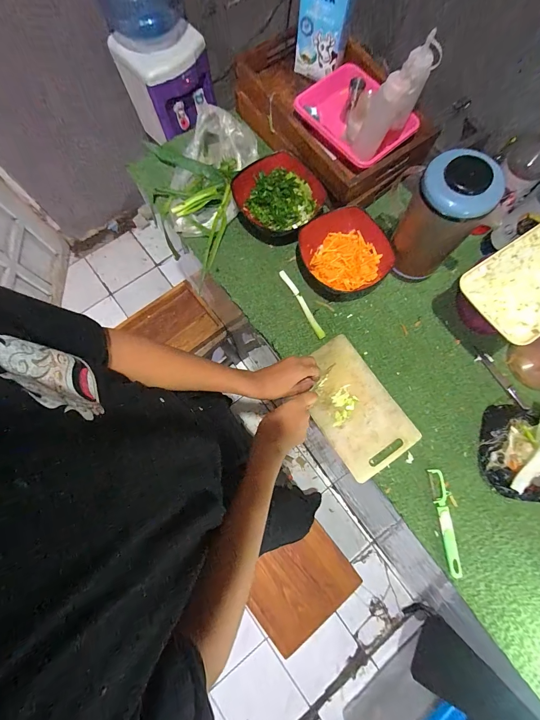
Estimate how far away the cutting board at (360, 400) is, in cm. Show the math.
Edge pixels: (312, 352), (393, 462)
True size ≈ 25.8 cm
Size in pixels = √((393 − 312)² + (462 − 352)²) = 137 px
Focal length ≈ 310 px
Depth = focal length × true size ÷ size in pixels = 310 × 25.8 ÷ 137 = 58.4 cm
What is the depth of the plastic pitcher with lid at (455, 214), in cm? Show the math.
Edge pixels: (497, 162), (392, 270)
True size ≈ 27.1 cm
Size in pixels = √((497 − 392)² + (270 − 162)²) = 151 px
Depth = focal length × true size ÷ size in pixels = 310 × 27.1 ÷ 151 = 55.6 cm
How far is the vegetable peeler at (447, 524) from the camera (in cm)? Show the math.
Edge pixels: (436, 469), (458, 580)
True size ≈ 19.8 cm
Size in pixels = √((458 − 436)² + (580 − 469)²) = 113 px
Depth = focal length × true size ÷ size in pixels = 310 × 19.8 ÷ 113 = 54.3 cm
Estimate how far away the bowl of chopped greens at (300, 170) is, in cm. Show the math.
Edge pixels: (237, 207), (320, 182)
True size ≈ 19.2 cm
Size in pixels = √((320 − 237)² + (207 − 182)²) = 87 px
Depth = focal length × true size ÷ size in pixels = 310 × 19.2 ÷ 87 = 68.4 cm
